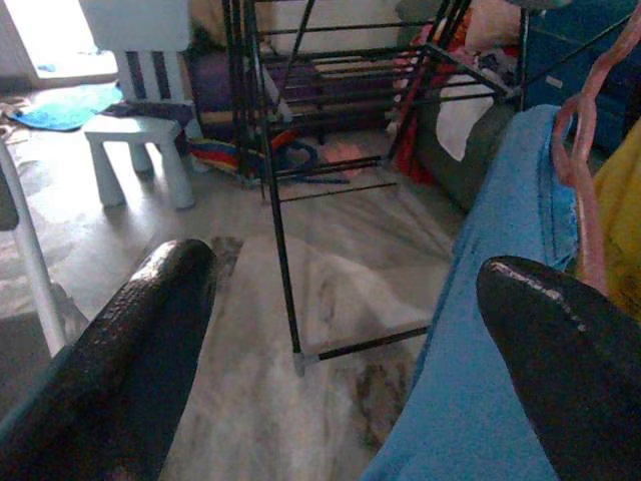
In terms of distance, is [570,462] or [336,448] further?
[336,448]

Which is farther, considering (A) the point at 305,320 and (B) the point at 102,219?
(B) the point at 102,219

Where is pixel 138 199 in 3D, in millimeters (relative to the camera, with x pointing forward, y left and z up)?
(1403, 640, 134)

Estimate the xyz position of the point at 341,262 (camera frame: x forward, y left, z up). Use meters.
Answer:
(1.160, -0.047, -0.066)

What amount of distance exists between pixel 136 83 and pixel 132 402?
151.1 centimetres

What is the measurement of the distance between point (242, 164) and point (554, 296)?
129.8 centimetres

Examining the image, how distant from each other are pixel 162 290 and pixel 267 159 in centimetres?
69.1

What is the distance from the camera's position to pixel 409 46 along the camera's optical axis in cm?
108.8

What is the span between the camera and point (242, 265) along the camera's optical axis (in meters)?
1.150

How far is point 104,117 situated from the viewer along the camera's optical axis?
4.157ft

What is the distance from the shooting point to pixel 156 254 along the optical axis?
0.086 m

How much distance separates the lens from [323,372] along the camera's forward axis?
898 mm

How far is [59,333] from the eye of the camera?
47.5cm

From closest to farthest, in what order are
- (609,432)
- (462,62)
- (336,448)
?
(609,432) < (336,448) < (462,62)

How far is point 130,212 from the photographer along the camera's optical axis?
4.432ft

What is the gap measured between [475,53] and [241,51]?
2.262ft

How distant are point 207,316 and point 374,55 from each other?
1.083 metres

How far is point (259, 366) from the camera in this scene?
0.912m

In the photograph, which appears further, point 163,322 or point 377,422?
point 377,422

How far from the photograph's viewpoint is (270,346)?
0.948m

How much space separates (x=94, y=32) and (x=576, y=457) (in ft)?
5.050

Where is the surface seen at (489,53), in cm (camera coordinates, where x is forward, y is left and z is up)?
(114.4, -46.3, 52.0)

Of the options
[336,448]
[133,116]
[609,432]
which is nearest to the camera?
[609,432]
